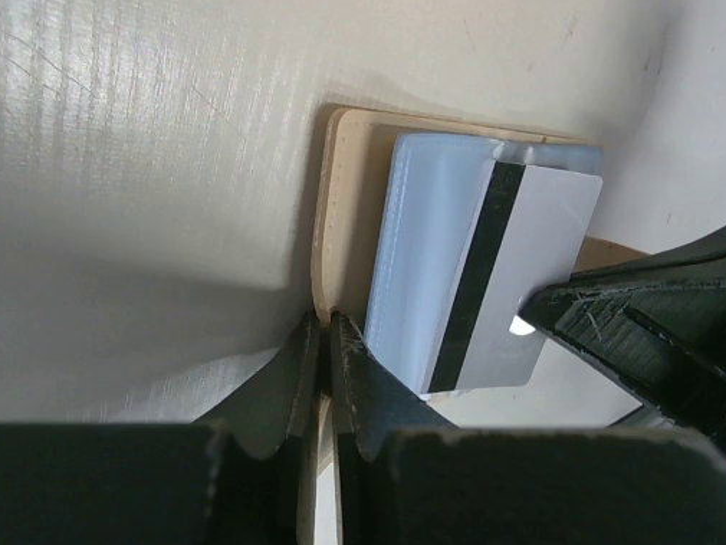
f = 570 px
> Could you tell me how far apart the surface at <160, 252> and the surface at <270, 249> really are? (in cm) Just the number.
2.8
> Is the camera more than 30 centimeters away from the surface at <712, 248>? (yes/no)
no
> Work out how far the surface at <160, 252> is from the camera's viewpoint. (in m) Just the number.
0.109
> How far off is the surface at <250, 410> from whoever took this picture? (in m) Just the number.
0.083
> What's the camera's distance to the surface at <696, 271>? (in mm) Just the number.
201
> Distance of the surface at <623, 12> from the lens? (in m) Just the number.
0.212
